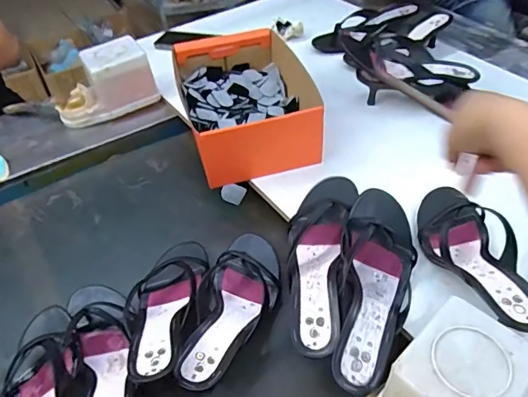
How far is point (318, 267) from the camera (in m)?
0.557
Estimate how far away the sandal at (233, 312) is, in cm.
57.9
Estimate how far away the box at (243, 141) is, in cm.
80.9
